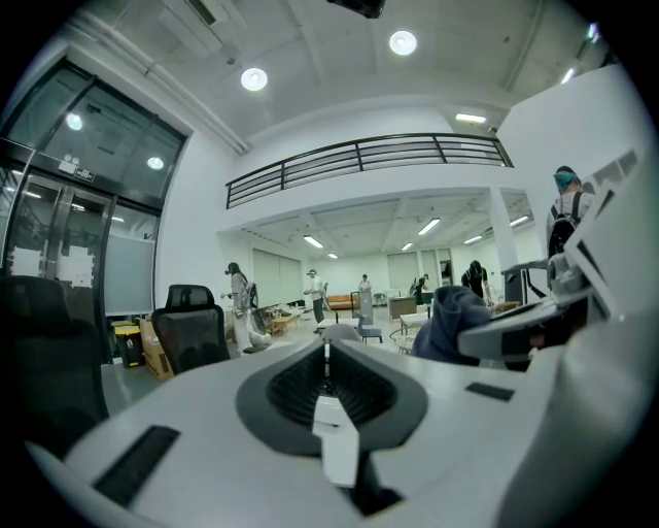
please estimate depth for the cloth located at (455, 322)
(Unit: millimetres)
Approximately 119 mm.
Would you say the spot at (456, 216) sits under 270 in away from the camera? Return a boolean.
True
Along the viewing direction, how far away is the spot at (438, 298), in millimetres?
Approximately 144 mm.
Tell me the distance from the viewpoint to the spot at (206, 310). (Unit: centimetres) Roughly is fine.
Approximately 93 cm.
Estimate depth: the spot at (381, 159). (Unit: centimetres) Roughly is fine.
Approximately 236 cm.
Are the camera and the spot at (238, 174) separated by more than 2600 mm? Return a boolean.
True
